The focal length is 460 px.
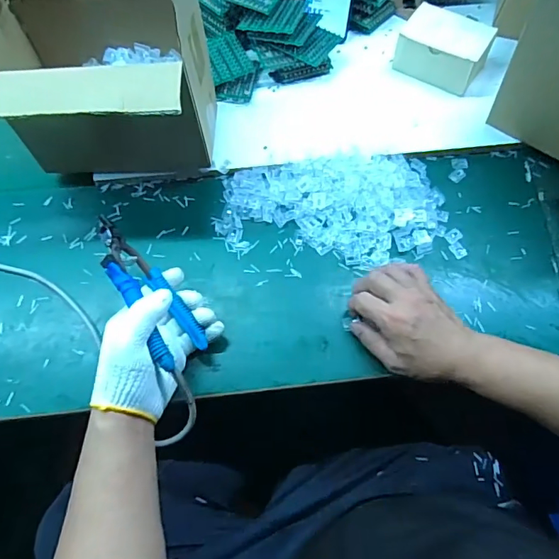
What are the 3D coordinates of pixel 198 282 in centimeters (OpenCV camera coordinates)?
(-9.9, 0.3, 57.4)

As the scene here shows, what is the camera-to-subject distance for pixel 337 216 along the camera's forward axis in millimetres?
592

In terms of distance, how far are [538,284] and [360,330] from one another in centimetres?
23.6

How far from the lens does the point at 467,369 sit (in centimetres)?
45.7

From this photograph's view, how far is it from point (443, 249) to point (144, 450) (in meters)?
0.413

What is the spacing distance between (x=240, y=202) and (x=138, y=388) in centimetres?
27.3

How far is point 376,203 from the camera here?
587 millimetres

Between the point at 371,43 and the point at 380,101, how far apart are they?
0.419ft

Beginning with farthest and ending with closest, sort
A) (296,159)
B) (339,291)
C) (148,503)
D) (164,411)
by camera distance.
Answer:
(296,159) > (339,291) > (164,411) > (148,503)

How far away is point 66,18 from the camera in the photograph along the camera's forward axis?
56.6 centimetres

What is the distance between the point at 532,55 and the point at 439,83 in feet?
0.515

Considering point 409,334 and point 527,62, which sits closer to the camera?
point 409,334

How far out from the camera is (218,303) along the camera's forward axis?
1.845ft

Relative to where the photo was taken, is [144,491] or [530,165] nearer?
[144,491]

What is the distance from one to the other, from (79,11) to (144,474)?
53.7 cm

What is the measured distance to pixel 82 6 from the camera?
1.826 feet

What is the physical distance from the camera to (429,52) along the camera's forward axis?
650mm

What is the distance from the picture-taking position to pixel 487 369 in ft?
1.467

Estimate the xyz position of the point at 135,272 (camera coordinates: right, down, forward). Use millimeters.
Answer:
(-156, -8, 510)

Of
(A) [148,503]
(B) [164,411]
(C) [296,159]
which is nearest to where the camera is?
(A) [148,503]

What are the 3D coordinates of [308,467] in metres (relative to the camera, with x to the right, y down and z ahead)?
(0.038, 0.245, 0.625)

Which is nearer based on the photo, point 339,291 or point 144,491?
point 144,491

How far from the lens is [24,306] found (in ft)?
1.860
